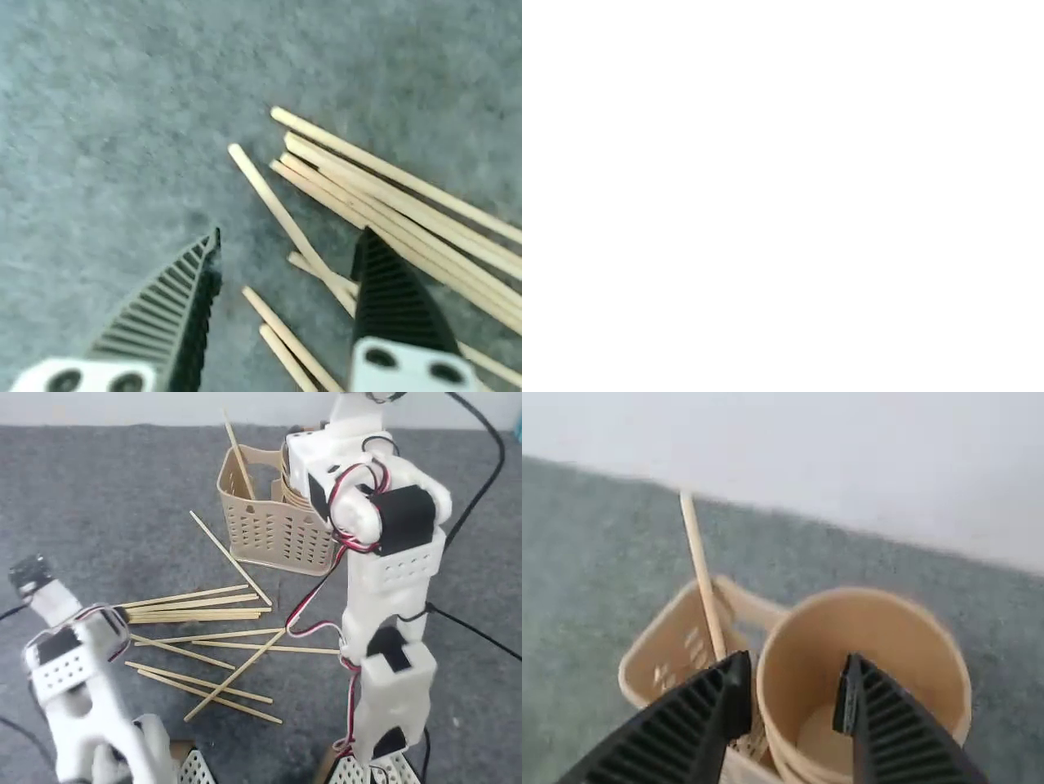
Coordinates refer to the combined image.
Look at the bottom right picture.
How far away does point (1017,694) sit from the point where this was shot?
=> About 15.2 inches
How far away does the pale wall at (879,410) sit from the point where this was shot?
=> About 15.8 inches
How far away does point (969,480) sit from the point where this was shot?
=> About 16.7 inches
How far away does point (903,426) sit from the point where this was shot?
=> About 16.0 inches
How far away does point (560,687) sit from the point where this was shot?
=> About 16.2 inches
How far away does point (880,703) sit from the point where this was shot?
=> About 4.3 inches
